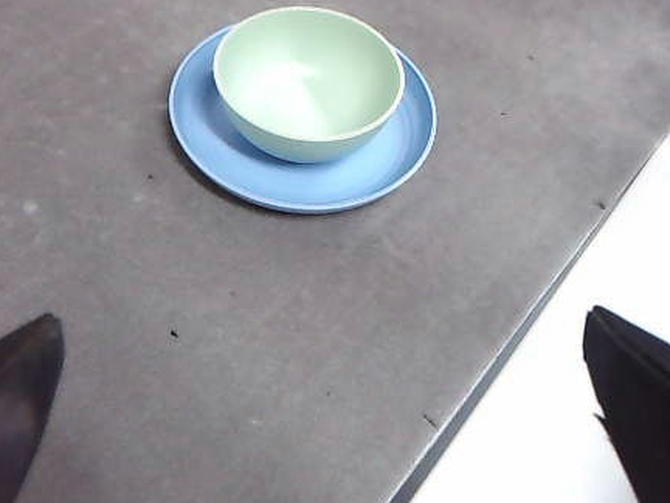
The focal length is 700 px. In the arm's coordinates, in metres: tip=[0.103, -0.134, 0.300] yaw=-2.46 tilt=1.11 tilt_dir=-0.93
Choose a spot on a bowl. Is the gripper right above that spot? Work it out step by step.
Bowl: pixel (307, 79)
Going straight down, the gripper lands: below the picture
Offset right in the picture ≈ 0.003 m
Offset up in the picture ≈ 0.366 m
Picture right, in the arm's axes = (cos(yaw), sin(yaw)) = (cos(-2.46), sin(-2.46)) = (-0.777, -0.630)
Picture up, in the arm's axes = (-sin(yaw), cos(yaw)) = (0.630, -0.777)
Move = offset right * picture right + offset up * picture up = 0.003 * (-0.777, -0.630) + 0.366 * (0.630, -0.777) = (0.228, -0.286) m
Target = tip + move = (0.103, -0.134) + (0.228, -0.286) = (0.331, -0.420) m
Distance to move = sqrt(0.228^2 + (-0.286)^2) = 0.366 m
Lined up (within 0.02 m)? 0.366 >= 0.02, so no
